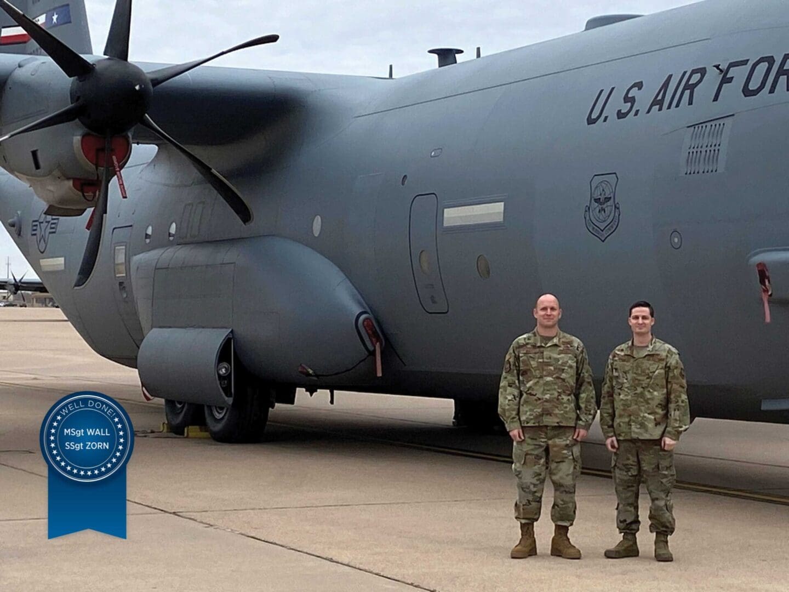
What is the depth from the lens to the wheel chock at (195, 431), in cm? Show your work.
Edge pixels: (184, 433), (210, 434)
True size across the line of sight ~ 31.0 cm
Size in the image = sqrt((210 - 184)**2 + (434 - 433)**2) = 26 px
Focal length ~ 1260 px
Distance from the camera = focal length * true size / size in the image = 1260 * 31.0 / 26 = 1502.3 cm
